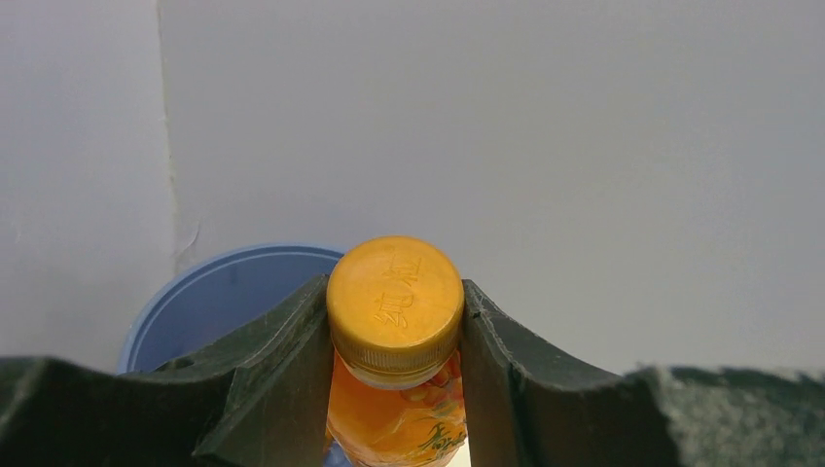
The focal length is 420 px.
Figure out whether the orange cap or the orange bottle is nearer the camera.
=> the orange cap
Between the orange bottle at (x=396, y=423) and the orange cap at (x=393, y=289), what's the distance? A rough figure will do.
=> approximately 5 cm
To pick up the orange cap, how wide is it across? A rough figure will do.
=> approximately 4 cm
